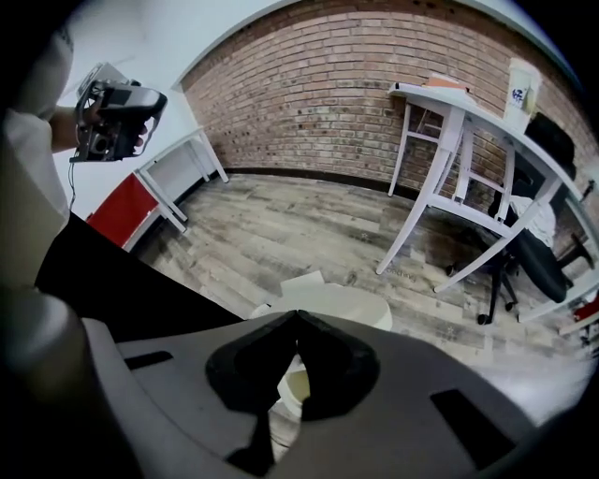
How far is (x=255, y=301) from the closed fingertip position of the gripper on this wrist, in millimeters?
708

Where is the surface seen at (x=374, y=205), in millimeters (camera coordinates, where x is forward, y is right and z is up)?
(979, 579, 286)

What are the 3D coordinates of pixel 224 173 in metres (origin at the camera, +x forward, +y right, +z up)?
(1.573, -0.941, 0.884)

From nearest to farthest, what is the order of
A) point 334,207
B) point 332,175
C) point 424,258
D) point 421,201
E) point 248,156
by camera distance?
point 421,201 < point 424,258 < point 334,207 < point 332,175 < point 248,156

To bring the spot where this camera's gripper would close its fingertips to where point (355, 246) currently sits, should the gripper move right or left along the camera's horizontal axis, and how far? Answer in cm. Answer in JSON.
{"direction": "right", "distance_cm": 34.6}

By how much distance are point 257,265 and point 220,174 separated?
1.424 metres

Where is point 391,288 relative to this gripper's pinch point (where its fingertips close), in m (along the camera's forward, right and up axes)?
(0.525, 0.485, -0.180)

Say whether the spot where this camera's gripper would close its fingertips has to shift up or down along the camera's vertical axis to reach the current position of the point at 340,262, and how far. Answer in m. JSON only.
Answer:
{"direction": "down", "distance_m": 0.055}

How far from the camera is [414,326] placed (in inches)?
19.76

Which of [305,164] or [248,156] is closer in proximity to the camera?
[305,164]

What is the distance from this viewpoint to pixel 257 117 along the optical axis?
39.71 inches

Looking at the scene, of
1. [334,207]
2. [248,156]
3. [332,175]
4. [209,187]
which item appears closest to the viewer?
[334,207]

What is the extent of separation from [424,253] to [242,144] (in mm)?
1911

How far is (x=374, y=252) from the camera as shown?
76.6 cm

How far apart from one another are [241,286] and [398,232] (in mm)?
1042

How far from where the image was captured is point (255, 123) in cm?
107.2

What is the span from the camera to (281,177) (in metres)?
1.439

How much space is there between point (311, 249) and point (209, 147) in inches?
63.84

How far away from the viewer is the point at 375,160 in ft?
2.969

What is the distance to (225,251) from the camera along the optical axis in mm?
967

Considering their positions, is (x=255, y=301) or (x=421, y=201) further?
(x=255, y=301)

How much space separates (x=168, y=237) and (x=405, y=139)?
226.4 cm

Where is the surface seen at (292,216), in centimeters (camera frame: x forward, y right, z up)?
(104.8, -4.4, 19.9)

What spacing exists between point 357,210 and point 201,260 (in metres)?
1.222

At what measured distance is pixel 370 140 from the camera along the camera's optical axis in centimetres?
81.4

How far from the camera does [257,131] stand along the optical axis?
3.721 feet

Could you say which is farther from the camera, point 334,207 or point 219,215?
point 219,215
